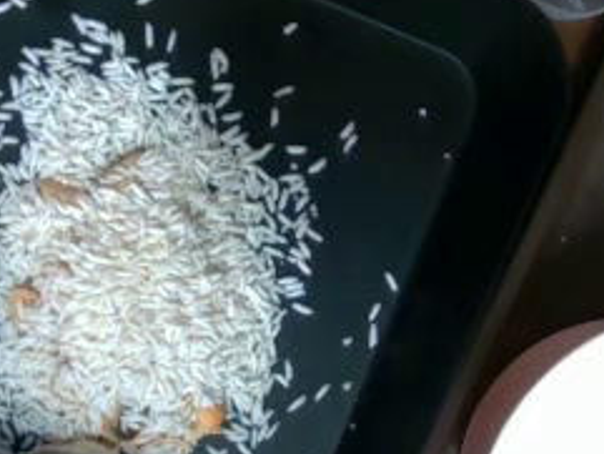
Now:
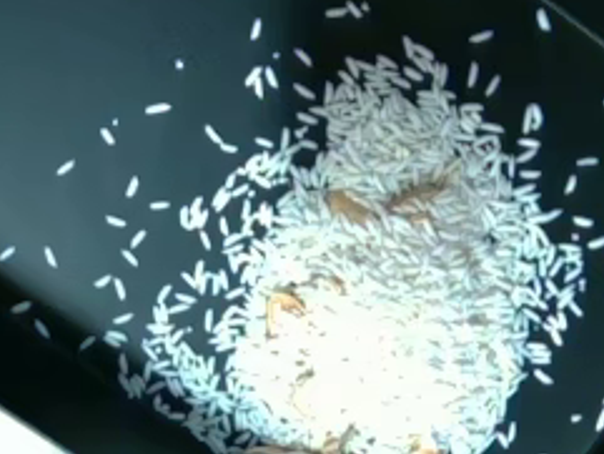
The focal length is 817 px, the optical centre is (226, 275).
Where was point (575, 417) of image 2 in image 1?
[346, 340]
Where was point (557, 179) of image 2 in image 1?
[260, 115]
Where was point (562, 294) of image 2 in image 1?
[297, 224]
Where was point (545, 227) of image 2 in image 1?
[260, 163]
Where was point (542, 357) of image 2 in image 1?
[296, 290]
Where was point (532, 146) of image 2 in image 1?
[226, 90]
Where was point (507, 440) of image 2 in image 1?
[286, 379]
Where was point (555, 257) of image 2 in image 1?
[279, 190]
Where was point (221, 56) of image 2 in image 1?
out of view
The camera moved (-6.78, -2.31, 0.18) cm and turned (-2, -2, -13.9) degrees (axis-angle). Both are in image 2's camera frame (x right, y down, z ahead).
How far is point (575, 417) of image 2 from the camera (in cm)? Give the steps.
Same point in image 1: (346, 340)
Lens distortion: small
With the camera's turn undone = (346, 340) rotated by (2, 2, 13.9) degrees = (359, 342)
Disparity in x = 359 - 575 = -216 px
Pixels from centre = 359 - 226 = 133 px
Depth = (focal length * move right - pixels from centre * move ahead) / disparity = (817 * (-6.78) - 133 * 0.18) / (-216) = (-5539.26 - 23.94) / (-216) = -5563.2 / (-216) = 25.8 cm
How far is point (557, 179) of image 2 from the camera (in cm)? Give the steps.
Same point in image 1: (260, 115)
Lens distortion: small
With the camera's turn undone = (260, 115) rotated by (2, 2, 13.9) degrees = (330, 101)
Disparity in x = 330 - 557 = -227 px
Pixels from centre = 330 - 226 = 104 px
Depth = (focal length * move right - pixels from centre * move ahead) / disparity = (817 * (-6.78) - 104 * 0.18) / (-227) = (-5539.26 - 18.72) / (-227) = -5557.98 / (-227) = 24.5 cm
